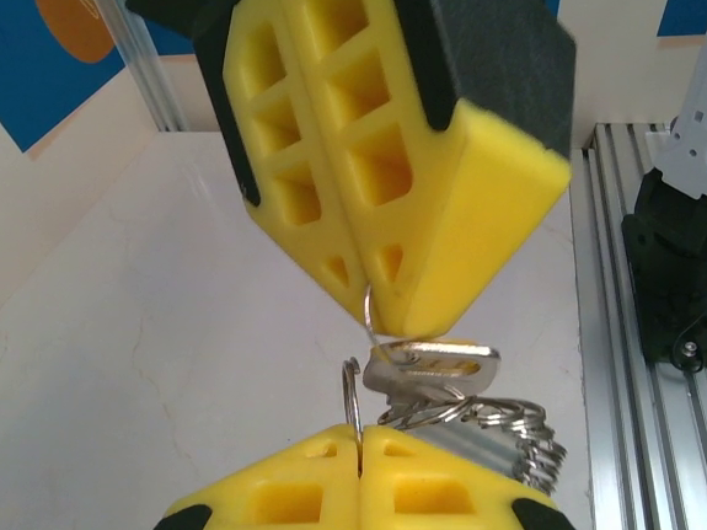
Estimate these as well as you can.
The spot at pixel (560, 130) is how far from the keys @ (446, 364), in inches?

Around 1.8 inches.

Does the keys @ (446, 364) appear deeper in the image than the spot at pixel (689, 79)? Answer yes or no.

No.

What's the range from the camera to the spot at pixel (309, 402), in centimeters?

Around 46.9 centimeters.

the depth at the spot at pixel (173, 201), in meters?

Around 0.737 meters.

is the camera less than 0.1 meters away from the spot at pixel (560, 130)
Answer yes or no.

Yes.

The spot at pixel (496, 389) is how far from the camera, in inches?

Around 17.7 inches.

